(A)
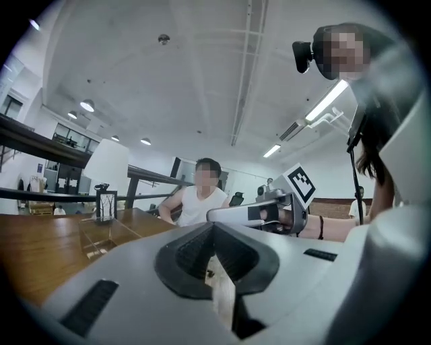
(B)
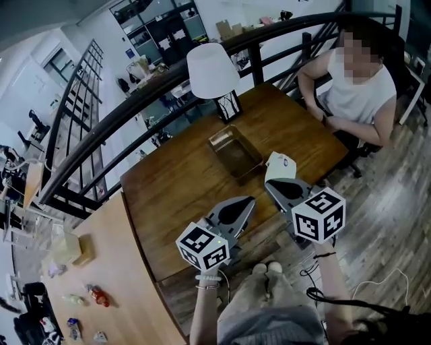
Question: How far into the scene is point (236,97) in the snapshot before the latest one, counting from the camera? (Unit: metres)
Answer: 2.32

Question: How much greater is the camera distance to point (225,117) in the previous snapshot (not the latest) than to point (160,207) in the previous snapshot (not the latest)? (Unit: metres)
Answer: 2.38

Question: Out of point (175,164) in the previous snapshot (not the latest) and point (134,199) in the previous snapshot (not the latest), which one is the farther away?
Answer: point (175,164) in the previous snapshot (not the latest)

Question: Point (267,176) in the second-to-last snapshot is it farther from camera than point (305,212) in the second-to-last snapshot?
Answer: Yes

